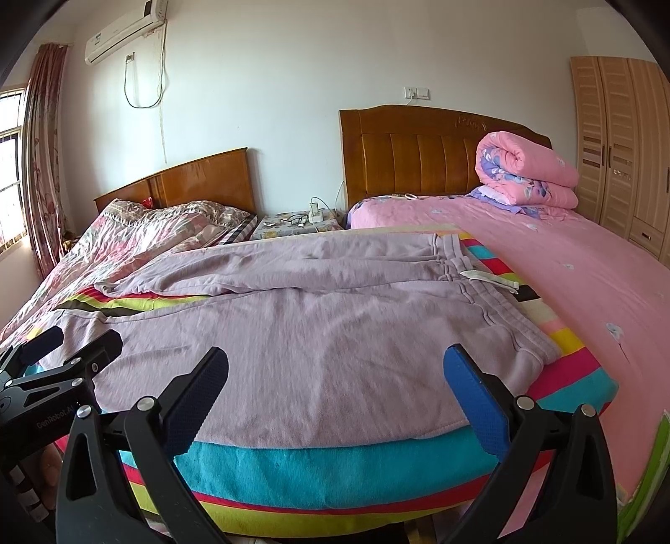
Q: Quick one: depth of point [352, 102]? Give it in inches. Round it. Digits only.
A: 54
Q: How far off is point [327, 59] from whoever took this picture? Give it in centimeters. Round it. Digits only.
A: 122
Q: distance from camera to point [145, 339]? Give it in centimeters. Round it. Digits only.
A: 31
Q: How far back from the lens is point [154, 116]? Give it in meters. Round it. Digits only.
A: 1.24
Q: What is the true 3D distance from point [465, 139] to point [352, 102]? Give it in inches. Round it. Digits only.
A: 30
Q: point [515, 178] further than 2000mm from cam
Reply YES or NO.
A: NO
